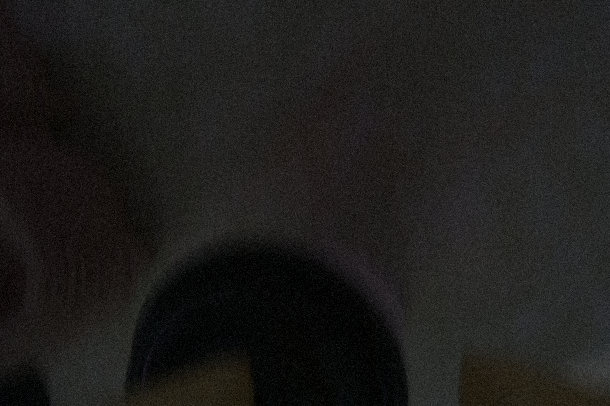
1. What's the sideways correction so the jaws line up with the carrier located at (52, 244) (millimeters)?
left by 123
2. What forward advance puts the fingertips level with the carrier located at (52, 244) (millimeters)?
80
